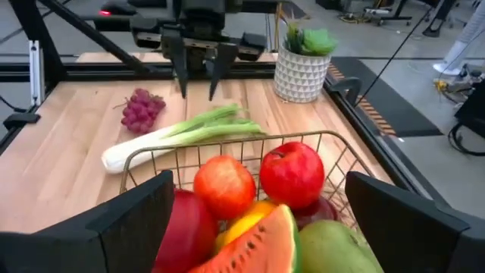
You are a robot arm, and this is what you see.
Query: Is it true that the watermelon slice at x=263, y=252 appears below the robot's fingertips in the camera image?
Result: yes
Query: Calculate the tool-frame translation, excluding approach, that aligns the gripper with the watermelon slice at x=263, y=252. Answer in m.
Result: 0.006 meters to the right, then 0.087 meters down
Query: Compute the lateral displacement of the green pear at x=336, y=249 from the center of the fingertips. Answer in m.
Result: 0.070 meters to the right
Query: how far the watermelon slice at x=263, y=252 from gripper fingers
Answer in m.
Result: approx. 0.098 meters
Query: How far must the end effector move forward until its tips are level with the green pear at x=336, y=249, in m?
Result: approx. 0.064 meters
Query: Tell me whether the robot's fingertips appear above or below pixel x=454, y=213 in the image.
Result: above
